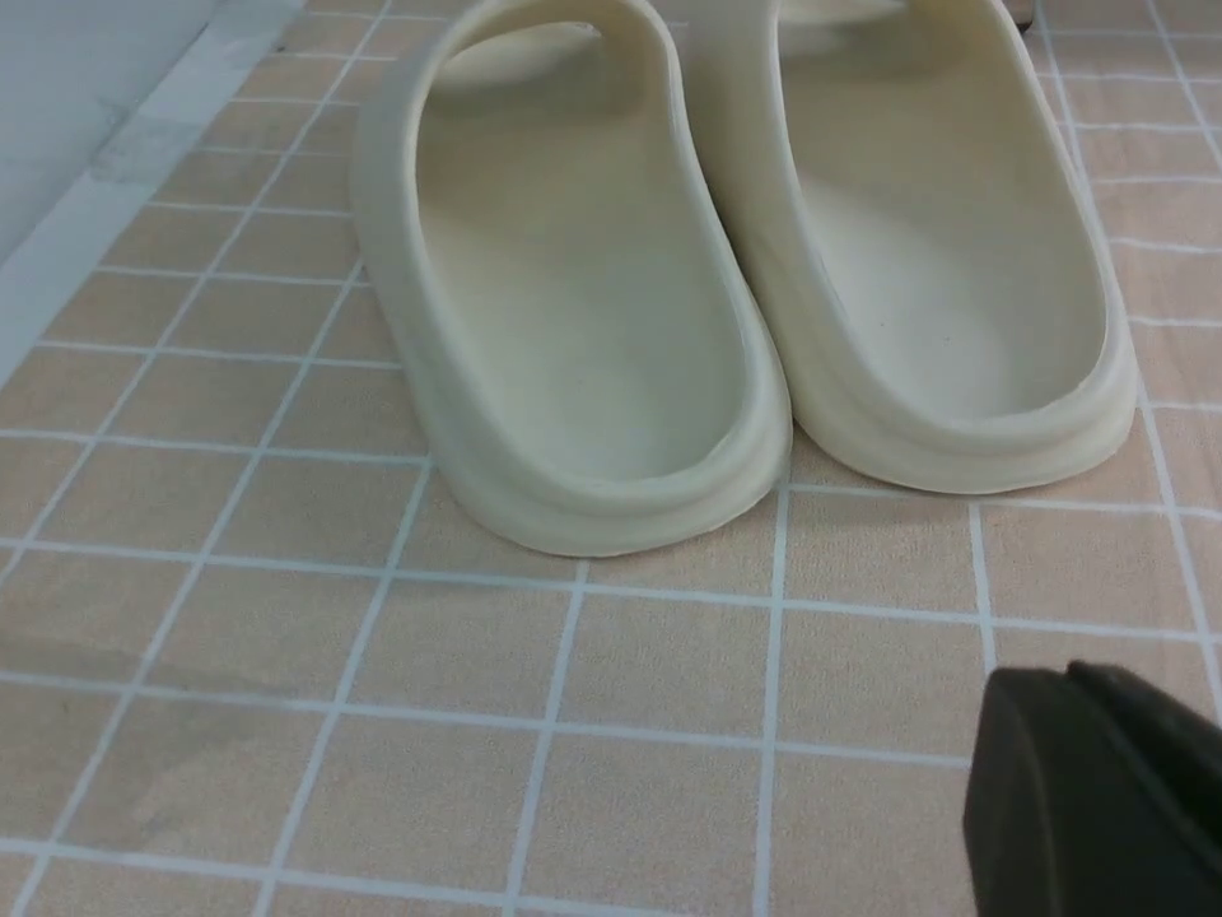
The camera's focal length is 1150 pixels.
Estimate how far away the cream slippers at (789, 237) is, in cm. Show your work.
Real size ≈ 19.8 cm
Opposite edges: (381, 305), (1078, 190)
Size in the image = √((1078 − 381)² + (305 − 190)²) = 706 px
Depth = focal length × real size ÷ size in the image = 1150 × 19.8 ÷ 706 = 32.3 cm
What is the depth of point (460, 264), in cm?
34.7
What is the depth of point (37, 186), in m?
0.463
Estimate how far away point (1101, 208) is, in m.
0.388
